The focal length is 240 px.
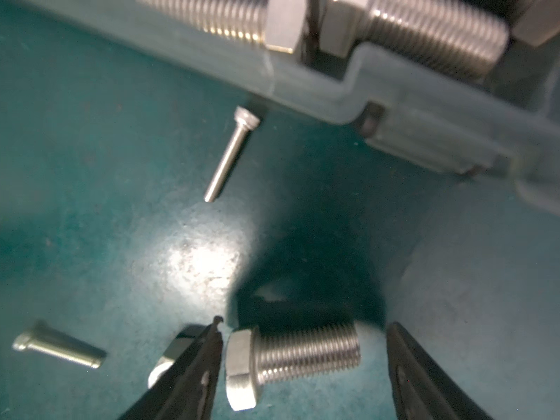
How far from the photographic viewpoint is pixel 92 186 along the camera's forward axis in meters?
0.101

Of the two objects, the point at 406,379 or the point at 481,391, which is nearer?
the point at 406,379

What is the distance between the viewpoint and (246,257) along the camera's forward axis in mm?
99

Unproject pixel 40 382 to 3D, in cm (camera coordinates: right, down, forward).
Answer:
(-11.3, 7.6, 12.7)

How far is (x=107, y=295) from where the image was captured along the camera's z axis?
0.111m

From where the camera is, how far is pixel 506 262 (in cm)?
8.6

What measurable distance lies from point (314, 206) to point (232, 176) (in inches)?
1.33

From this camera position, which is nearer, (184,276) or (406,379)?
(406,379)

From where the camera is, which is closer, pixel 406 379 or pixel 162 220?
pixel 406 379

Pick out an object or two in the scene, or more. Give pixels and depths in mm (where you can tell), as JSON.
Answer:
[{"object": "stout silver hex bolt", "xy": [294, 358], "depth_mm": 92}, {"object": "short screw", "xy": [59, 349], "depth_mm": 120}, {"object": "thin screw", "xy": [230, 158], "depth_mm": 89}, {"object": "silver nut", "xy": [170, 354]}]

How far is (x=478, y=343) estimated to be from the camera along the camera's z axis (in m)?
0.095

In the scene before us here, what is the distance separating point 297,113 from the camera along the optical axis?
85 millimetres

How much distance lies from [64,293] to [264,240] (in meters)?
0.092

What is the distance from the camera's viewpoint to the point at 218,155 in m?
0.092

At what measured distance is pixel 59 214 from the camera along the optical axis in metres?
0.106

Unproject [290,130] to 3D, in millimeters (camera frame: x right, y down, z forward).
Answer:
(4, -28, 86)

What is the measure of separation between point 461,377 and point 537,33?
0.123 meters

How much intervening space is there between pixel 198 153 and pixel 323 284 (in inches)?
2.74
